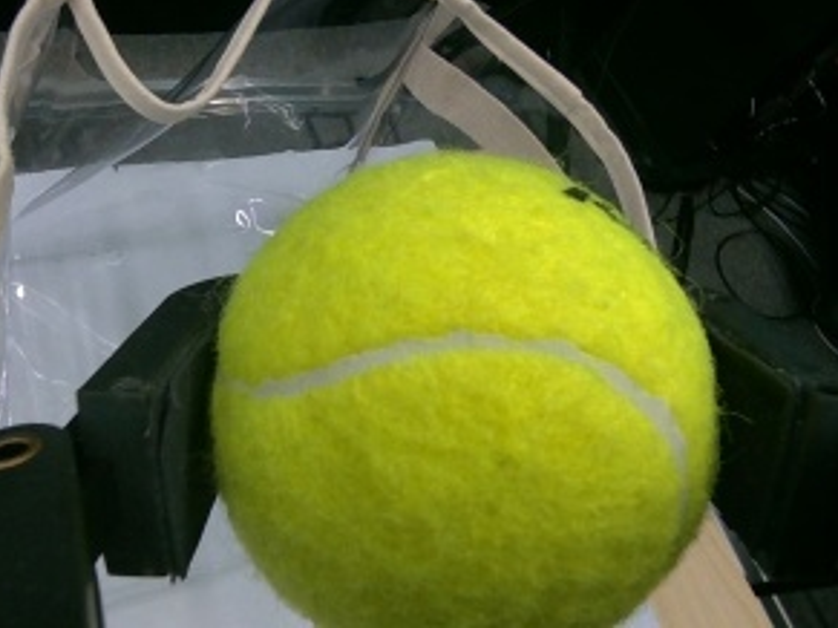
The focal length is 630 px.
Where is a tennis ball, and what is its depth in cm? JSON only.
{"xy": [465, 390], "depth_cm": 6.0}
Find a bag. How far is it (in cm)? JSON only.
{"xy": [142, 174], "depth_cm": 42.2}
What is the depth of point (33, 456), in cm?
6.3
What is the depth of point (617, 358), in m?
0.06
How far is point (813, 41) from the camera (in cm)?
128.7
